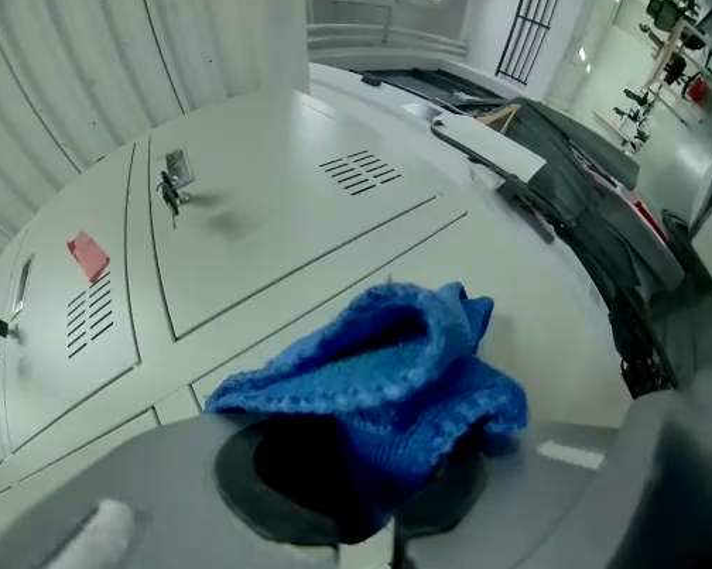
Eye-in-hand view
Is the spot at pixel column 164, row 420 in excess of 40 mm from the lens? Answer: Yes.
Is the spot at pixel column 506, row 270 in excess of 300 mm from the lens? Answer: No.
Is the spot at pixel column 425, row 116 in excess of 2000 mm from the lens? Answer: No.
Is the spot at pixel column 473, row 236 in excess of 70 mm from the lens? Answer: Yes.
Is the spot at pixel column 199, row 192 in excess of 300 mm from the lens? Answer: No.
Is the spot at pixel column 175, row 266 in excess of 83 mm from the lens? Answer: Yes.
Distance of the spot at pixel column 335, row 283 from camera < 330 mm? Answer: Yes.
How far is it from the spot at pixel column 506, row 270 over to the spot at pixel column 425, row 116? No need to be exact. Answer: Approximately 1652 mm.
